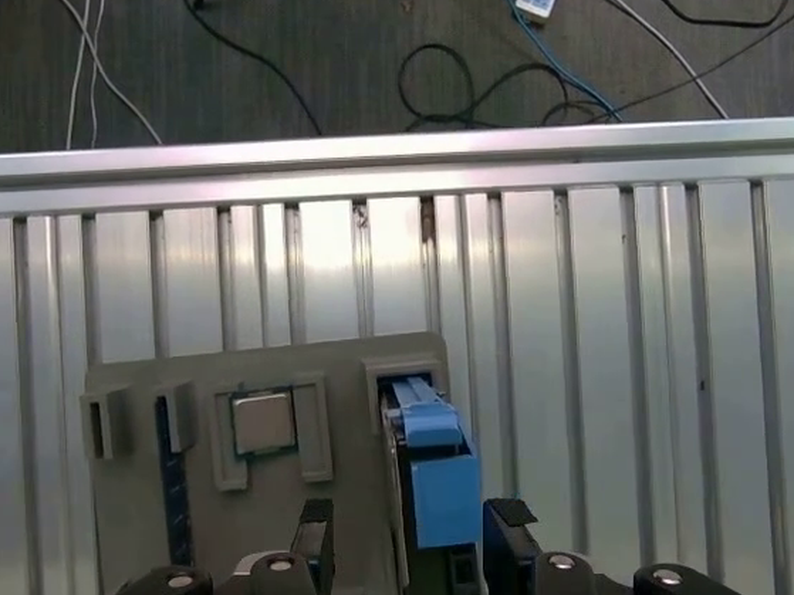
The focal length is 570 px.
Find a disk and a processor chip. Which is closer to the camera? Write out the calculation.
Disk: pixel (438, 477), depth ~ 17.1 cm
Processor chip: pixel (264, 421), depth ~ 31.1 cm
Compare the depths: 17.1 < 31.1
Closer: disk
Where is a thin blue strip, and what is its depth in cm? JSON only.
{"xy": [176, 484], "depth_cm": 30.6}
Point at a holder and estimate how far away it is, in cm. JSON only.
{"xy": [181, 416], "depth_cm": 30.2}
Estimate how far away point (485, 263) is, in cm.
33.4
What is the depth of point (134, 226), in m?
0.33
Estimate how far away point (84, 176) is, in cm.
33.2
